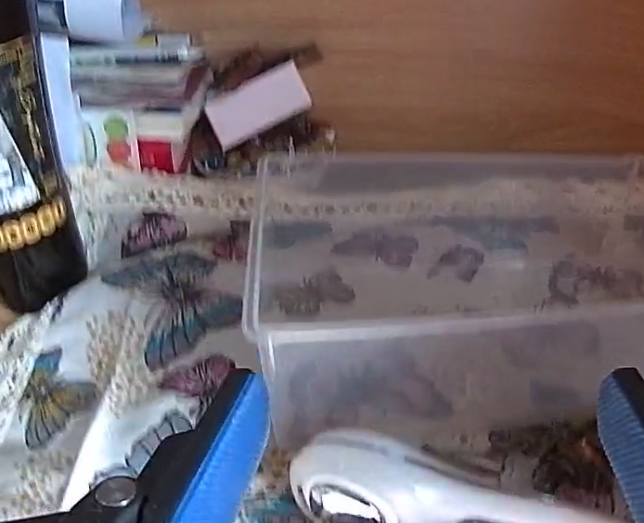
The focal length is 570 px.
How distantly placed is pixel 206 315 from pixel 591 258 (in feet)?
0.861

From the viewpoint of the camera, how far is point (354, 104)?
0.464 m

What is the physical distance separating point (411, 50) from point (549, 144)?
158 mm

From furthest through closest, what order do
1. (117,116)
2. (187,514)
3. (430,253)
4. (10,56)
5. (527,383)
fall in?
1. (430,253)
2. (117,116)
3. (10,56)
4. (527,383)
5. (187,514)

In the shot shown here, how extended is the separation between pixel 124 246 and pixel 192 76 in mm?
121

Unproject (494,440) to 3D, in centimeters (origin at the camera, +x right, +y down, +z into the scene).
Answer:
(7.7, 8.3, 24.6)

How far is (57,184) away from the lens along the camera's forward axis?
12.61 inches

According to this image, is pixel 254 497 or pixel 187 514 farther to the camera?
pixel 254 497

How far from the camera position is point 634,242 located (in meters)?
0.385

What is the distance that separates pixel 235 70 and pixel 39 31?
14.7cm

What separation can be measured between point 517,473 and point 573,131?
0.359m

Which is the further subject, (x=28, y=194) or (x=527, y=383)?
(x=28, y=194)

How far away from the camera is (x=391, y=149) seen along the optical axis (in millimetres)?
485

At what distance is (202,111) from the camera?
394mm

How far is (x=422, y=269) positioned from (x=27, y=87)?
0.876 ft

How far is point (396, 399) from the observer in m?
0.230

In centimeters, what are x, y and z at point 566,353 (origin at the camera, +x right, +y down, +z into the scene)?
(10.1, 4.0, 22.1)

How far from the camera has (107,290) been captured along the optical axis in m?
0.327

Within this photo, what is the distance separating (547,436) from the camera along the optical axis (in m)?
0.245

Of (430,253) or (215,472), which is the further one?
(430,253)

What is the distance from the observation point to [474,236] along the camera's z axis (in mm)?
396

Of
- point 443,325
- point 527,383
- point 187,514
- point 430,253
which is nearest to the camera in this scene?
point 187,514

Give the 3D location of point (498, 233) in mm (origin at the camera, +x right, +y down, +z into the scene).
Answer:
(128, -20, 401)
